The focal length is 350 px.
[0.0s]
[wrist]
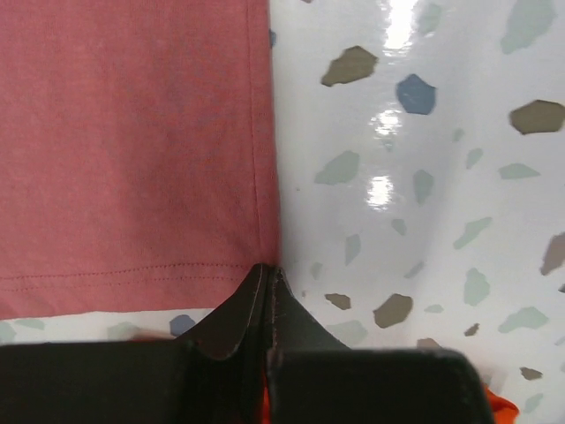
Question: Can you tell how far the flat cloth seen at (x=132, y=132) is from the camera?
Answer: 12.9 centimetres

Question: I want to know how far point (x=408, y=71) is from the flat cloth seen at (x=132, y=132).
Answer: 10.2 centimetres

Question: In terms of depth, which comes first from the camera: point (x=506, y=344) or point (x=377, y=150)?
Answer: Point (x=377, y=150)

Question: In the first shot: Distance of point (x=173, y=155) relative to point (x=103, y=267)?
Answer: 6.3 centimetres

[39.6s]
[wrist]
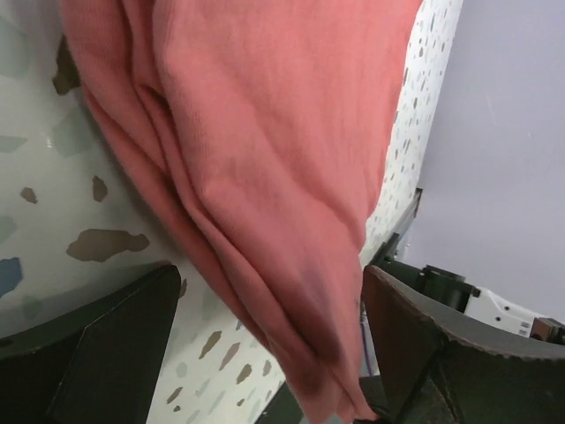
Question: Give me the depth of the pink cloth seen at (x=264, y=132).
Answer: 14.1 centimetres

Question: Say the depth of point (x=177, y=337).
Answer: 16.9 centimetres

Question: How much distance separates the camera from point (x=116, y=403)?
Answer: 9.3 centimetres

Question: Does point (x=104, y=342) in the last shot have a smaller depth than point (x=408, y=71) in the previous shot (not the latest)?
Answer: Yes

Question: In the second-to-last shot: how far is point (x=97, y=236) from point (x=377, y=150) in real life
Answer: 12.1 centimetres

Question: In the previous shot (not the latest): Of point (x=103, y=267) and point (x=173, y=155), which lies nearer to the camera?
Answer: Point (x=173, y=155)

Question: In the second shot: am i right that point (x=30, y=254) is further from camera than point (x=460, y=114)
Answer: No

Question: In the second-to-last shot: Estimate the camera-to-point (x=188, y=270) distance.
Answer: 15.2 centimetres

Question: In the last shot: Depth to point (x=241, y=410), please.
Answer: 26.6 centimetres

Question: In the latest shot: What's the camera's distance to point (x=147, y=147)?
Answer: 10.2 centimetres

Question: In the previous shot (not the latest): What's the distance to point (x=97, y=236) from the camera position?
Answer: 14.6 centimetres

